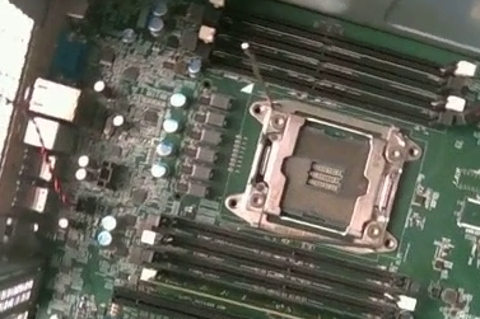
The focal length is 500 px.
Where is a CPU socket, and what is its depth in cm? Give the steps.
Location: (326, 168)
Endpoints: (255, 159), (393, 195)
Size in the image = √((393 − 255)² + (195 − 159)²) = 143 px
Real size ≈ 8.3 cm
Depth = focal length × real size ÷ size in the image = 500 × 8.3 ÷ 143 = 29.0 cm
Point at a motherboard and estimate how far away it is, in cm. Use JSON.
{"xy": [289, 200], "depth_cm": 29.4}
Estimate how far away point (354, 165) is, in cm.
29.5
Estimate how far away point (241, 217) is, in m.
0.295
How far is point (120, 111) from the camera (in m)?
0.290
